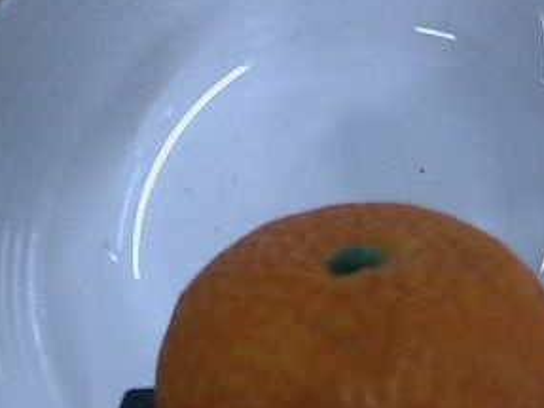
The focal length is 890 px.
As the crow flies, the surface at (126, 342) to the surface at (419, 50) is 10.3 cm.
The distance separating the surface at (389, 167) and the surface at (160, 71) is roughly 6.6 cm.
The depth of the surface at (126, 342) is 22.7 cm.
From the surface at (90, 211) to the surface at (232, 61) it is 4.9 cm.
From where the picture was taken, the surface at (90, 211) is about 21.3 cm away.
